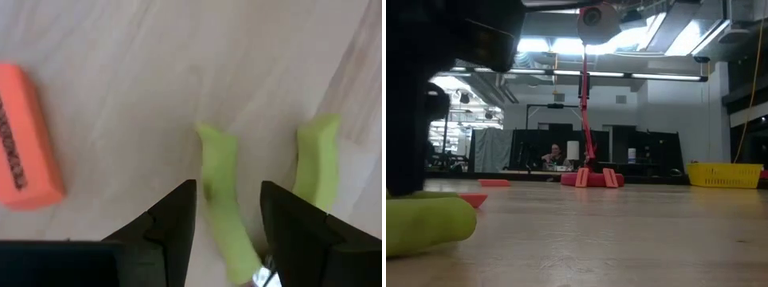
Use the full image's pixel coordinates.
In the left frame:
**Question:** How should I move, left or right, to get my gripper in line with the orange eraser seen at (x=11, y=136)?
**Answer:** Hmm, left.

